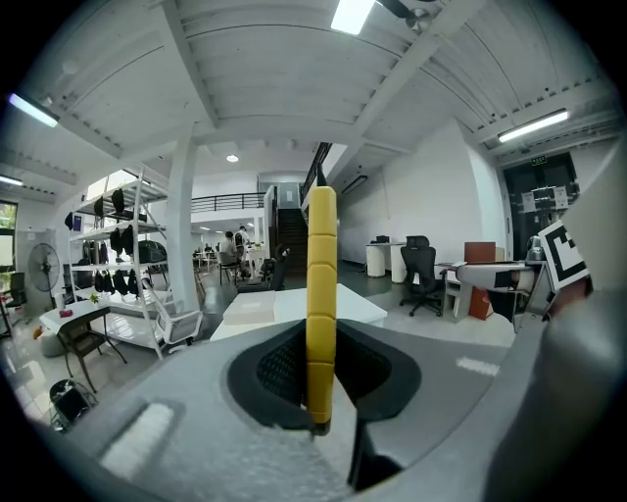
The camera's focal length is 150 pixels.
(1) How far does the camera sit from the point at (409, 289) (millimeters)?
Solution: Approx. 1884 mm.
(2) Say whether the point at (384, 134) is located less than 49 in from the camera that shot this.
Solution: No.
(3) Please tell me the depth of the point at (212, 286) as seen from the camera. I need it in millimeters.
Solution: Approx. 2976 mm.
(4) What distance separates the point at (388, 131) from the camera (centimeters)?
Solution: Approx. 193.9 cm.
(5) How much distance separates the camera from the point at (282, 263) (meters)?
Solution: Approx. 1.323 m.
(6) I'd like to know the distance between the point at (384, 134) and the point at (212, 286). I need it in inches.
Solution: Approx. 183.4 in.
